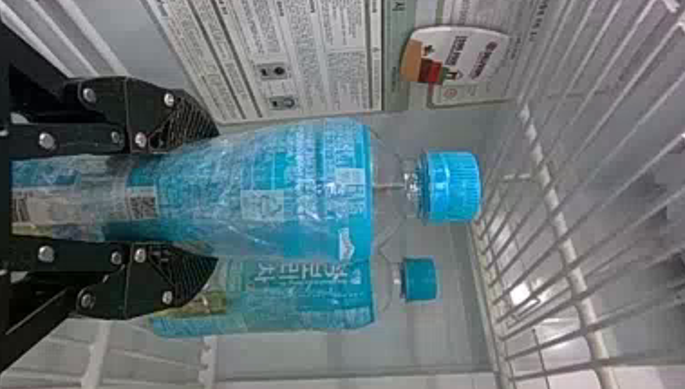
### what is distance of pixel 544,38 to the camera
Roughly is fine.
About 24 cm.

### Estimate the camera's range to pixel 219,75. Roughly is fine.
Roughly 29 cm from the viewpoint.

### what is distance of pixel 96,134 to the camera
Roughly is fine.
Its depth is about 12 cm.

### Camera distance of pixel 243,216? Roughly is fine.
Approximately 13 cm.

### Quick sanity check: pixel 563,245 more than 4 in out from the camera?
yep

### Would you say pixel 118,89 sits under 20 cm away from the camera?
yep

